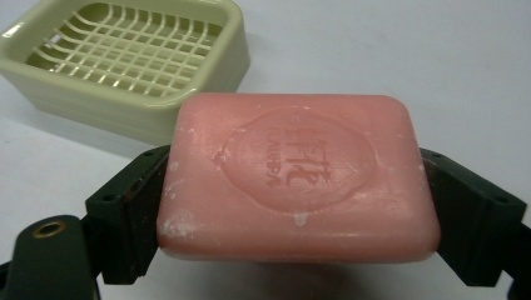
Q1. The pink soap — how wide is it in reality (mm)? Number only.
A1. 49

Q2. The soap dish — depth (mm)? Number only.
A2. 156

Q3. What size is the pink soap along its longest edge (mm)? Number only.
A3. 72

